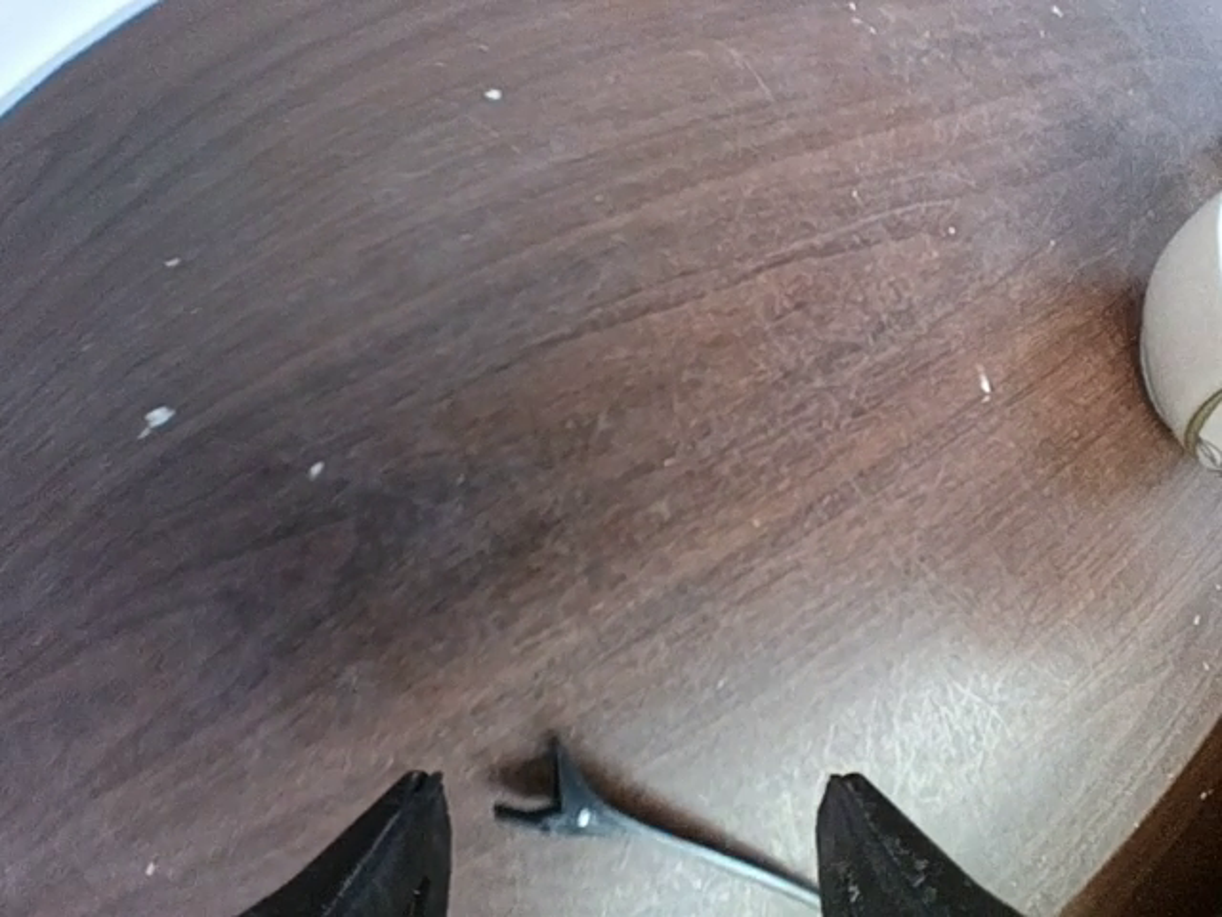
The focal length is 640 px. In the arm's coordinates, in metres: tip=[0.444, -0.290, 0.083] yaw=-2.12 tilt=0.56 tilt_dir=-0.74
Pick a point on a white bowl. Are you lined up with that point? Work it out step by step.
White bowl: at (1177, 319)
Spot straight below the gripper: (603, 713)
Error right in the picture ≈ 0.185 m
Error up in the picture ≈ 0.113 m
Picture right, in the arm's axes = (cos(yaw), sin(yaw)) = (cos(-2.12), sin(-2.12)) = (-0.522, -0.853)
Picture up, in the arm's axes = (-sin(yaw), cos(yaw)) = (0.853, -0.522)
Move = error right × picture right + error up × picture up = 0.185 × (-0.522, -0.853) + 0.113 × (0.853, -0.522) = (0.000, -0.217) m
Target = tip + move = (0.444, -0.290) + (0.000, -0.217) = (0.444, -0.507) m
Length of the move = √(0.000² + (-0.217)²) = 0.217 m
Lined up (within 0.02 m)? 0.217 ≥ 0.02, so no
